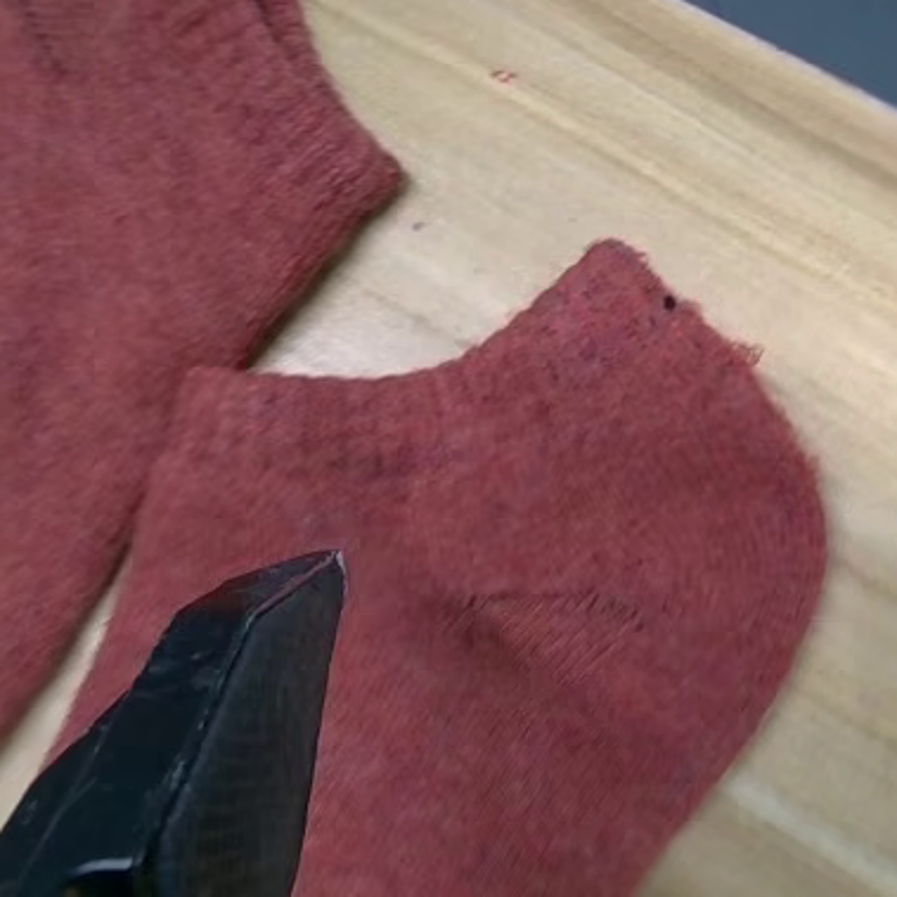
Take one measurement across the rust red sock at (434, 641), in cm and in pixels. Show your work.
Real size ≈ 9.2 cm
Edge pixels: (157, 466), (695, 806)
Apparent size = √((695 - 157)² + (806 - 466)²) = 636 px
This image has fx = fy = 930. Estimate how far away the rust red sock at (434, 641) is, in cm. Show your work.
Distance from the camera = focal length · real size / apparent size = 930 · 9.2 / 636 = 13.5 cm
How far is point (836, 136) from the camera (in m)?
0.15
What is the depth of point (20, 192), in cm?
14.4
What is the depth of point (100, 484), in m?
0.14
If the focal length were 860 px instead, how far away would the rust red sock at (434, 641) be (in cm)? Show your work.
Distance from the camera = focal length · real size / apparent size = 860 · 9.2 / 636 = 12.4 cm
